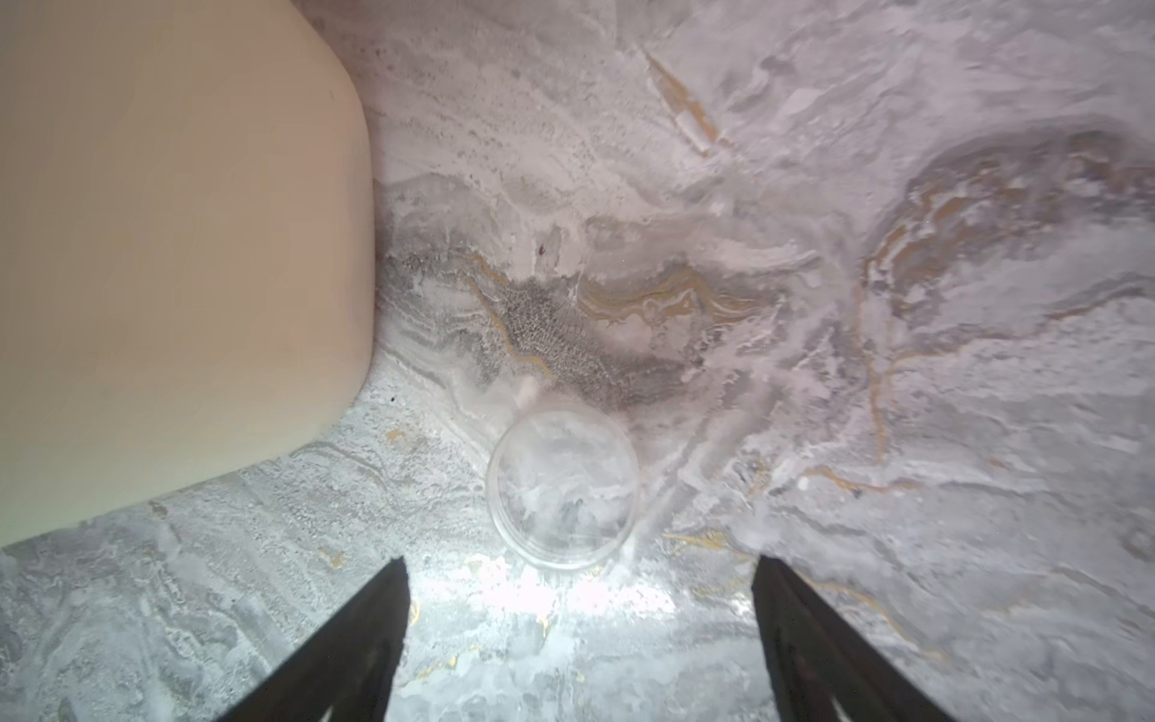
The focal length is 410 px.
Operator: would the translucent round lid @ (565, 488) be more than 7 inches across
Robot: No
